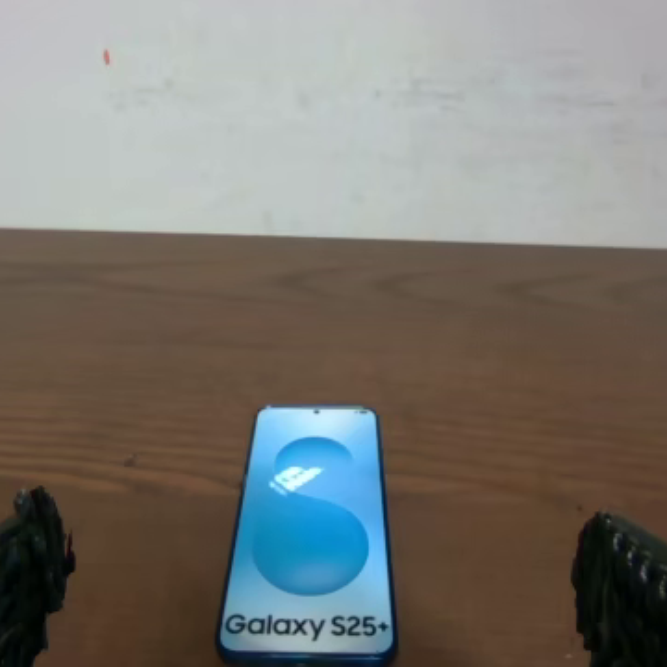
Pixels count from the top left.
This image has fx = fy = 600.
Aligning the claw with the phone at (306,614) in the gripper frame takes 0.01 m left and 0.15 m down.
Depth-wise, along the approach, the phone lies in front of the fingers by 0.11 m.
